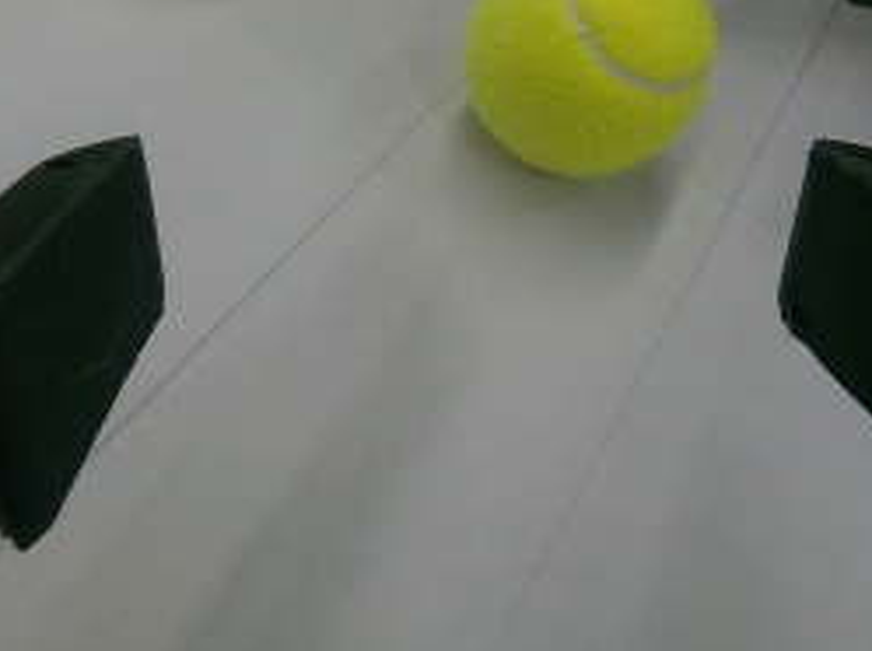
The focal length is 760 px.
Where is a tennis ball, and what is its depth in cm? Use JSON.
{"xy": [590, 40], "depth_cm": 18.0}
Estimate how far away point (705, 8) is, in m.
0.195
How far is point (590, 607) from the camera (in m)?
0.165
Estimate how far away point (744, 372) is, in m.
0.205
